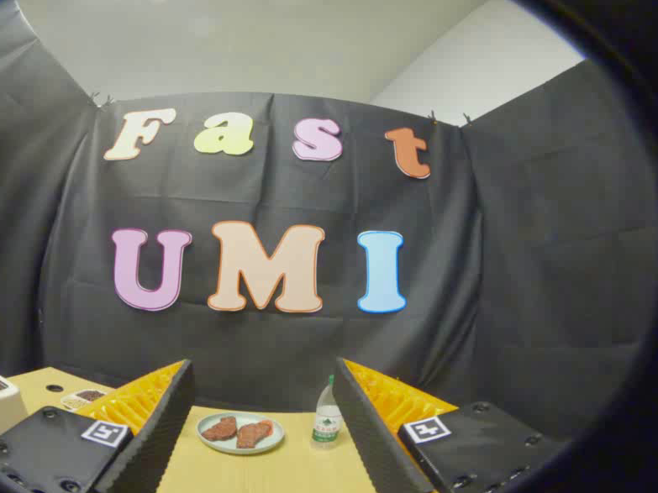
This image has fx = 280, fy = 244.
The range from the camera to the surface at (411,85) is 192 cm.
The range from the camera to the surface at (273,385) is 76 cm.
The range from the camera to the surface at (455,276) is 91 cm.
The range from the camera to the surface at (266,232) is 88 cm.
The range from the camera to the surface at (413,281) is 91 cm.
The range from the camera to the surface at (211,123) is 98 cm.
